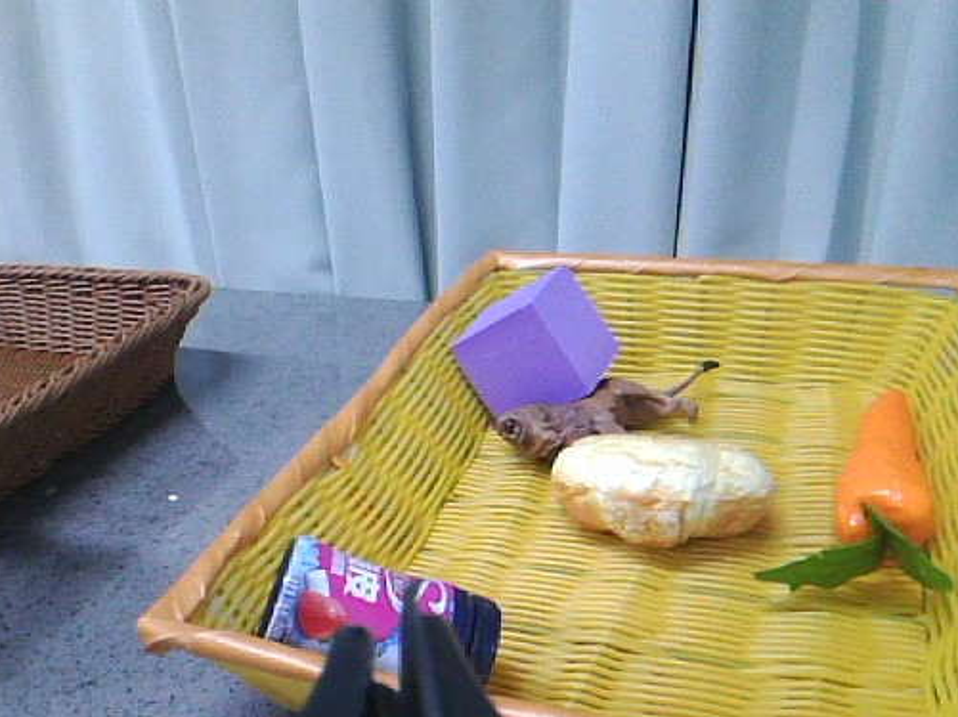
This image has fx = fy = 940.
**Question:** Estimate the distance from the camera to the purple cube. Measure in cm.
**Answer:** About 48.9 centimetres.

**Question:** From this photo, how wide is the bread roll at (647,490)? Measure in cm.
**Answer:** About 4.9 centimetres.

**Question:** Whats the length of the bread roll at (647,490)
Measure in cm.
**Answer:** About 9.3 centimetres.

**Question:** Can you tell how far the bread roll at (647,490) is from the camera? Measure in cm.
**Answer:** About 40.1 centimetres.

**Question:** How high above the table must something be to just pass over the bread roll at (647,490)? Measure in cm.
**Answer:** About 5.9 centimetres.

